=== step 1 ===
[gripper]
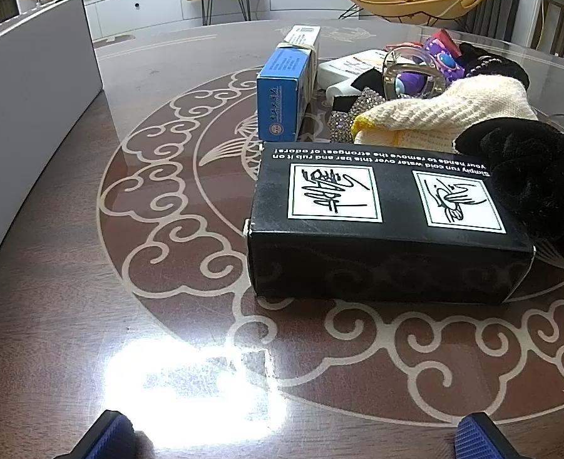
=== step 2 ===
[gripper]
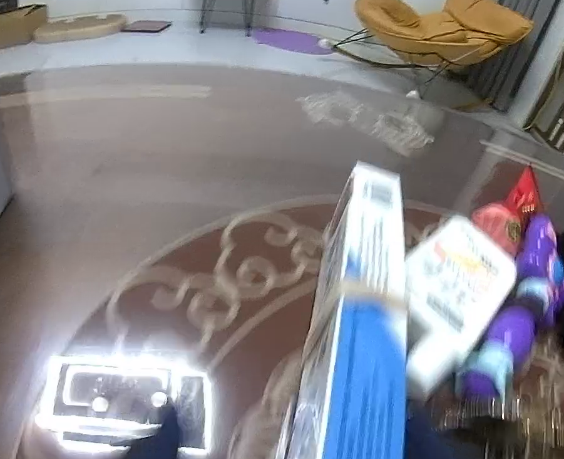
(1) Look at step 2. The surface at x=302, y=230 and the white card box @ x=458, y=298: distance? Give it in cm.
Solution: 7.9 cm.
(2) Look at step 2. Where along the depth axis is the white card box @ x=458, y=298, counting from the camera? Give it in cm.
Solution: 15.0 cm.
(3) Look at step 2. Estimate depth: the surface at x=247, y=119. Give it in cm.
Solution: 26.1 cm.
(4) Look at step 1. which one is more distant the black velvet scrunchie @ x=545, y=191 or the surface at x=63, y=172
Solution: The surface at x=63, y=172.
